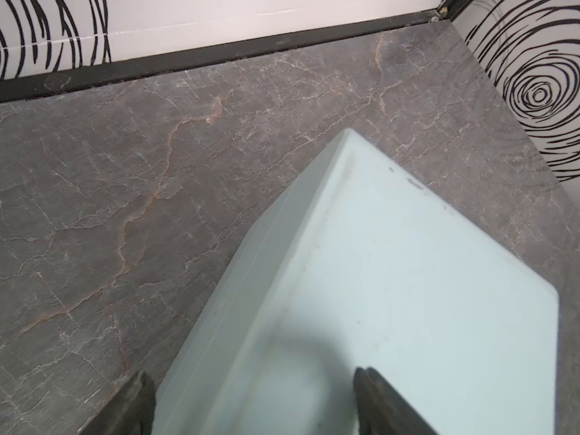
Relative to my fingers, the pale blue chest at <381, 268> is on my right.
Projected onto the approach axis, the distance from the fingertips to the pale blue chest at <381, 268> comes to 3.1 cm.
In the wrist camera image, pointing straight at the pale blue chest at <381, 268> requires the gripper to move up.
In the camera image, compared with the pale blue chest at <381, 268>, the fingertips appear lower.
